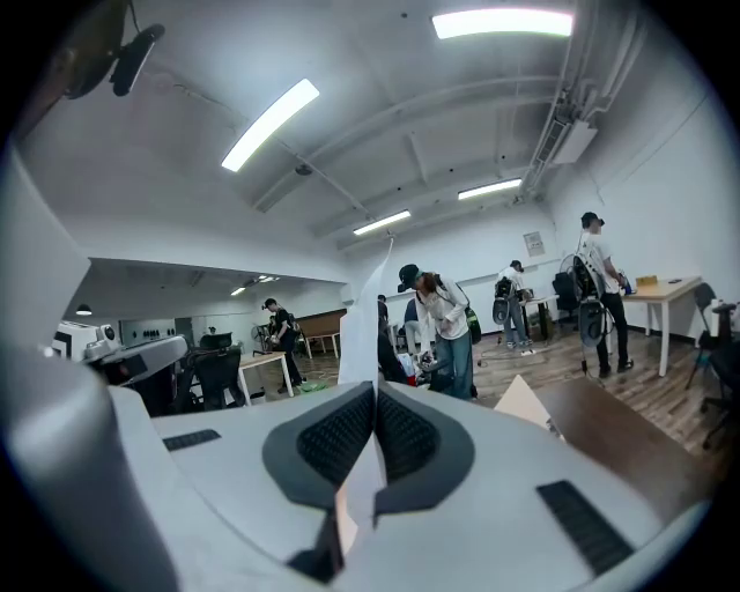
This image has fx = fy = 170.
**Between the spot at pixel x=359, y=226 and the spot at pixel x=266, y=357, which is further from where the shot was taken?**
The spot at pixel x=359, y=226

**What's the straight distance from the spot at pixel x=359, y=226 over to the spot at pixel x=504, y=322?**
3.63 m

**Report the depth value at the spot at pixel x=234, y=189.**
2.20 m

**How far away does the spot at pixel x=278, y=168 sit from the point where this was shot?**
2.14 m

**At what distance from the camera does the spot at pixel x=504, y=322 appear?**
2.58 m

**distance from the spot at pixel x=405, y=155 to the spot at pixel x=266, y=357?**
3.80 m

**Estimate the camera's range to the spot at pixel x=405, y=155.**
2.34 m

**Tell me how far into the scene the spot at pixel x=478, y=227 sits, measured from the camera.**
3.61 m

